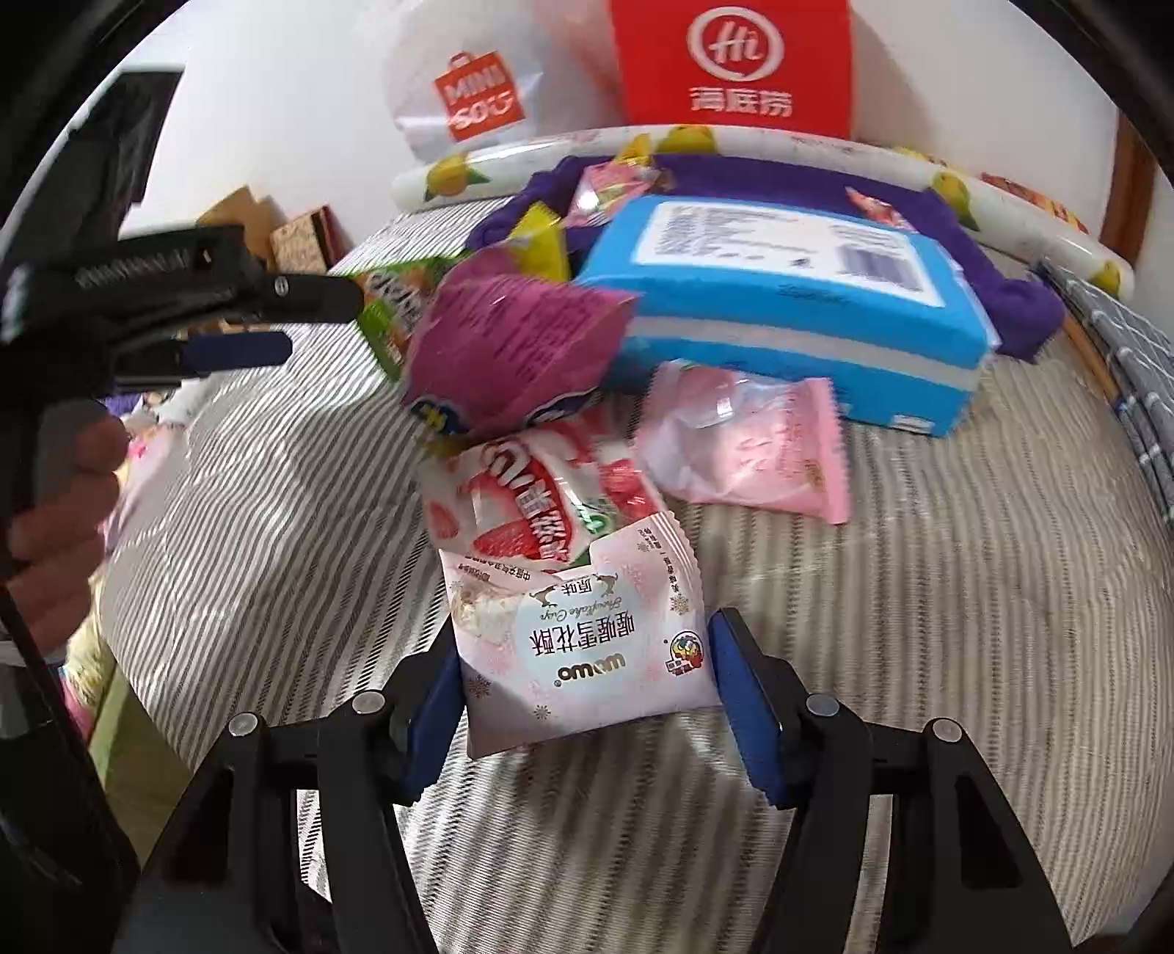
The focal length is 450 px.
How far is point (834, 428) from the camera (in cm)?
14.2
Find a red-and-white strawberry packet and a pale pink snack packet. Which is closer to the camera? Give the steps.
Red-and-white strawberry packet: pixel (544, 500), depth ≈ 12.5 cm
Pale pink snack packet: pixel (579, 645), depth ≈ 9.5 cm
Comparison: 9.5 < 12.5
Closer: pale pink snack packet
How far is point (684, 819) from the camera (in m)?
0.096
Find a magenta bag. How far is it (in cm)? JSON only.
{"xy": [508, 354], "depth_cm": 13.2}
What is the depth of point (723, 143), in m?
0.293
